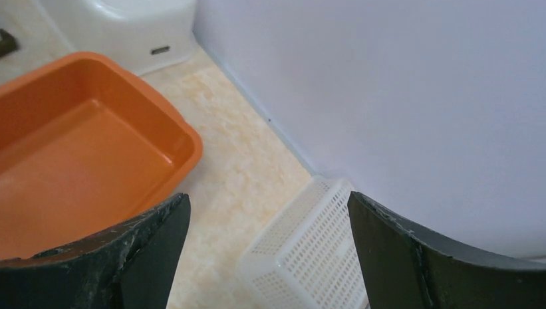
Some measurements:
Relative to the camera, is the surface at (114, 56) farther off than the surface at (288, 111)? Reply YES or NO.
NO
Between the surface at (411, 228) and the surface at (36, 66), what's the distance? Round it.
71 cm
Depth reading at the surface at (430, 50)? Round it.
46 cm
